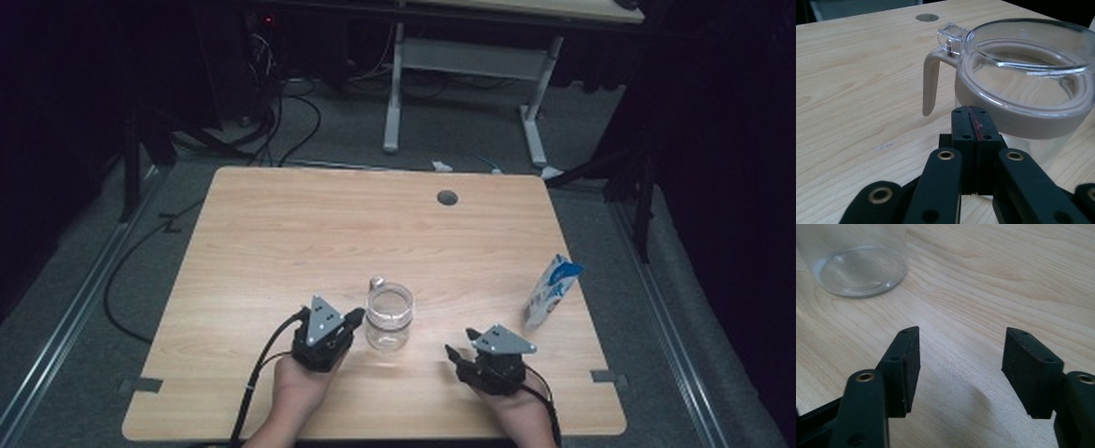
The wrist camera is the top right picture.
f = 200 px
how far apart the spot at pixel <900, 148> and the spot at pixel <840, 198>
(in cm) 6.1
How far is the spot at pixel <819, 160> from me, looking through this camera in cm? 17.6
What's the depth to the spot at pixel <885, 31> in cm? 37.4
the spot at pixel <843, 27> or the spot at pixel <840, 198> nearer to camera spot at pixel <840, 198>
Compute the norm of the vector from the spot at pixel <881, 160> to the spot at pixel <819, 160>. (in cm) 5.3
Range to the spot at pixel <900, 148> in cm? 18.8
